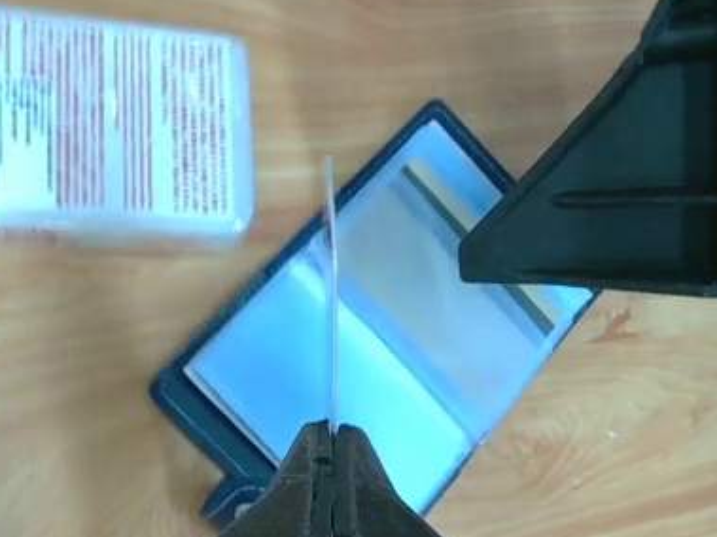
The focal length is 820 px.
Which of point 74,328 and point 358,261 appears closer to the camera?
point 74,328

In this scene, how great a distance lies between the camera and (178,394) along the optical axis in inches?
10.34

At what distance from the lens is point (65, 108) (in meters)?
0.25

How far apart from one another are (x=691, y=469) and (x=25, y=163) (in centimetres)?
28.3

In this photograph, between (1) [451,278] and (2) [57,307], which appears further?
(1) [451,278]

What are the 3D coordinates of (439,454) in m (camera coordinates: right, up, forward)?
(0.029, -0.067, 0.290)

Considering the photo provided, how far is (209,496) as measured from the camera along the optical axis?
26.7cm

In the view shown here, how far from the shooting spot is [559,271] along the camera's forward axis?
0.749ft

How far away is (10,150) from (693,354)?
0.28 meters

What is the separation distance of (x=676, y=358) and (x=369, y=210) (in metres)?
0.15

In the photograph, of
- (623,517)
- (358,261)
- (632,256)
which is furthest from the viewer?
(623,517)

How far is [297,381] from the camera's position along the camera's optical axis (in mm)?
275

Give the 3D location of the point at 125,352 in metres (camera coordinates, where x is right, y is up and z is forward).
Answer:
(-0.078, -0.028, 0.269)

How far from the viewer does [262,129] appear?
0.30 metres

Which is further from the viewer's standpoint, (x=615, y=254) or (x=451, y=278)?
(x=451, y=278)

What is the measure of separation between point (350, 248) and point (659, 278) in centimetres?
11.5

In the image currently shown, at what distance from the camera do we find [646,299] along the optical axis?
1.146ft

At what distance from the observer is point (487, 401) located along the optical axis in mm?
300

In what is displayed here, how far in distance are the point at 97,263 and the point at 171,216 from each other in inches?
1.44

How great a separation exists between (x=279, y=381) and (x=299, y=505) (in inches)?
6.81

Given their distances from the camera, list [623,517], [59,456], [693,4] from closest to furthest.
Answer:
1. [693,4]
2. [59,456]
3. [623,517]

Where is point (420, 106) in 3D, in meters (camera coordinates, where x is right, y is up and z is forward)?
(0.024, 0.063, 0.330)

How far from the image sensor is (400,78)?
330 mm
